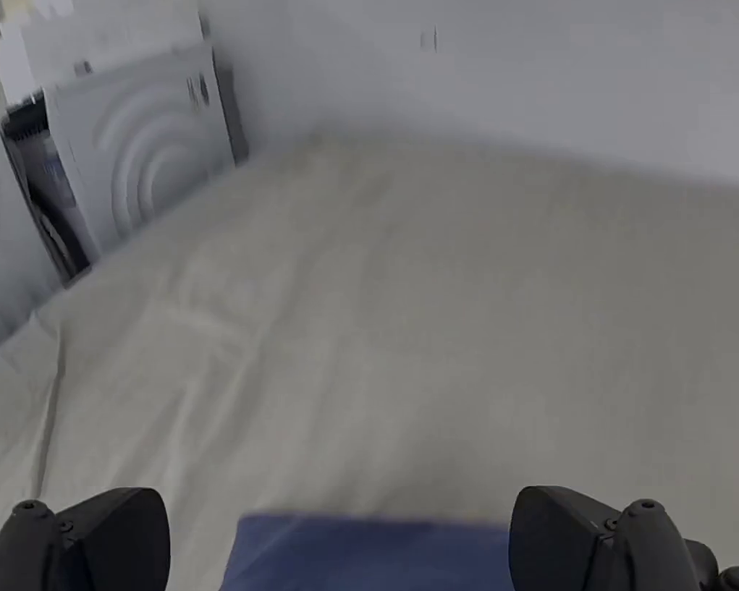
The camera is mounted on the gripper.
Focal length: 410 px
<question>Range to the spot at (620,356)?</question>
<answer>Around 39.7 cm</answer>
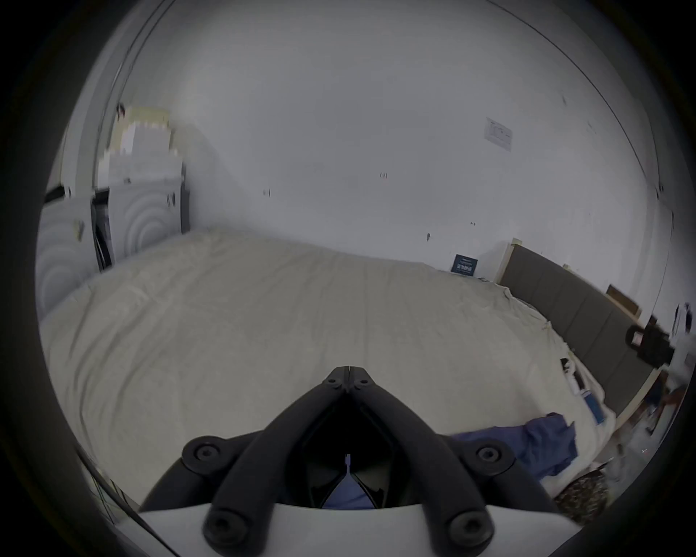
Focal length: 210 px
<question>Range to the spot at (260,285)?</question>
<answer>Around 61.2 cm</answer>
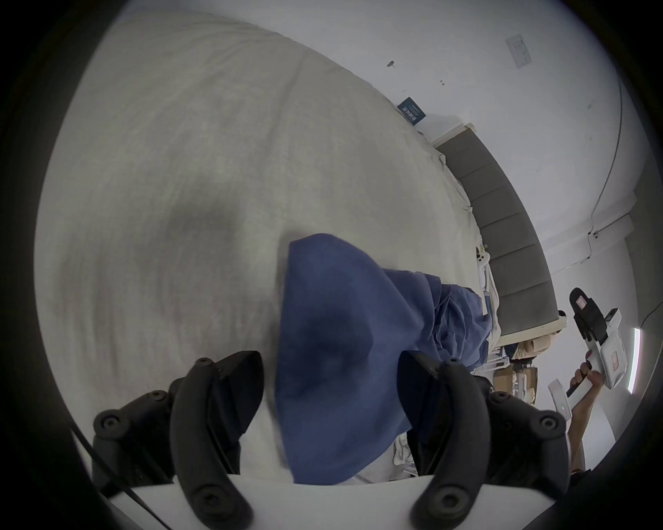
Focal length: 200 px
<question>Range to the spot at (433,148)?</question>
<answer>Around 91.6 cm</answer>
